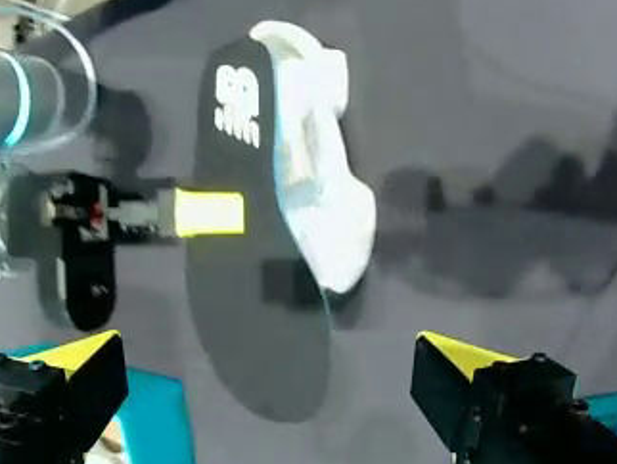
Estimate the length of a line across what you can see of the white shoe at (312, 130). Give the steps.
Real span ≈ 27.6 cm
Edges: (292, 26), (345, 291)
Span in pixels = √((345 − 292)² + (291 − 26)²) = 270 px
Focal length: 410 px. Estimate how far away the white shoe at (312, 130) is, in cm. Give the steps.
Depth = focal length × real span ÷ span in pixels = 410 × 27.6 ÷ 270 = 41.9 cm
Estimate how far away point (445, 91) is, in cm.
41.8
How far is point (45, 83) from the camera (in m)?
0.383
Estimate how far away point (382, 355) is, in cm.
43.4
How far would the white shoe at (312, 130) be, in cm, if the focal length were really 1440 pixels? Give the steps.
Depth = focal length × real span ÷ span in pixels = 1440 × 27.6 ÷ 270 = 147.2 cm
